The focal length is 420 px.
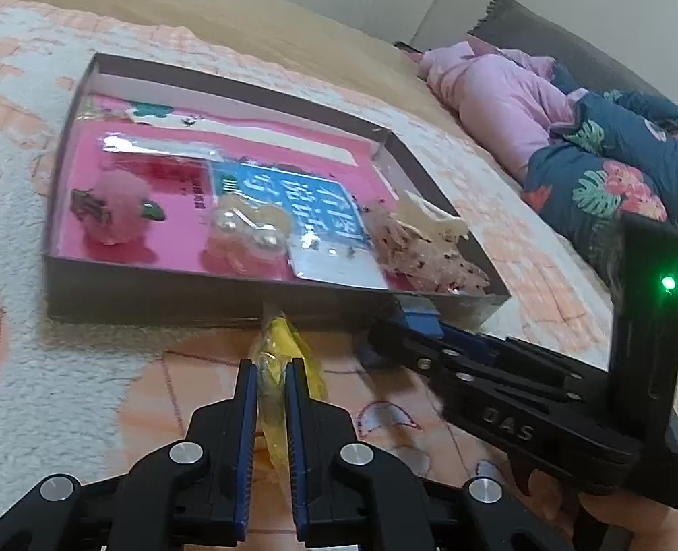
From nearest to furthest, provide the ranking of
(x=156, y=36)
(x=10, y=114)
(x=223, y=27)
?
(x=10, y=114)
(x=156, y=36)
(x=223, y=27)

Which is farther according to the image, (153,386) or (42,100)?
(42,100)

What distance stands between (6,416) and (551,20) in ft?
8.327

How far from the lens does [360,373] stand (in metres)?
0.221

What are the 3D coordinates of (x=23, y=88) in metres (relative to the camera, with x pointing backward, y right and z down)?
(-0.230, -0.239, -0.150)

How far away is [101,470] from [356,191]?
299 millimetres

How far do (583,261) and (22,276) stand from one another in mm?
824

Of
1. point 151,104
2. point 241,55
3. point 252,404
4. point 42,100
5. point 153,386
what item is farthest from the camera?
point 241,55

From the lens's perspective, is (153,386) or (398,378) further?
(398,378)

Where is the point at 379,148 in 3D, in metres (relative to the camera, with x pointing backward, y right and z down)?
(-0.427, 0.045, -0.133)

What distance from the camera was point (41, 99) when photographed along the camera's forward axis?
0.232 m

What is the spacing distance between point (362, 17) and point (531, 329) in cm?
276.2

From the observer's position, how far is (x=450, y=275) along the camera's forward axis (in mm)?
263

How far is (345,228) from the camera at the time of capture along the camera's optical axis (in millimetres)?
309

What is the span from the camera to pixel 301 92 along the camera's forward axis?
469mm

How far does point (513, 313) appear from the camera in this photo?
35.8cm

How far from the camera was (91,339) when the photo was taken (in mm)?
151

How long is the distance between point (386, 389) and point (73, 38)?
451mm

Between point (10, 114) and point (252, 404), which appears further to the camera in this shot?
point (10, 114)

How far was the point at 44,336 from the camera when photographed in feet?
0.454

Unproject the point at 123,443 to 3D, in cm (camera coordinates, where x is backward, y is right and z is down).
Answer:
(-12.7, -7.6, 6.2)

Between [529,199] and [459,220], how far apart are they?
21.35 inches

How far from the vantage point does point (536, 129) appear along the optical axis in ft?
2.682
